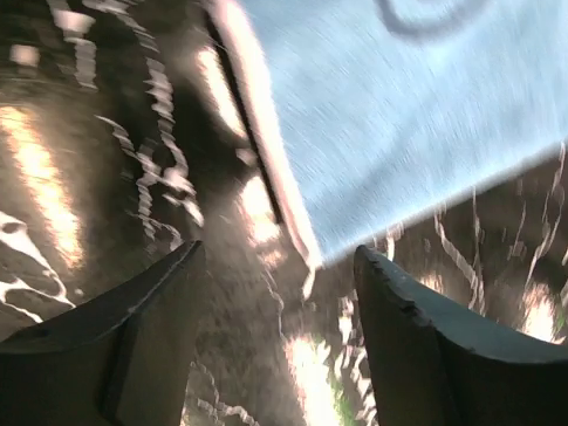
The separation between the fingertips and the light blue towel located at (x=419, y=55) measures 10 cm.
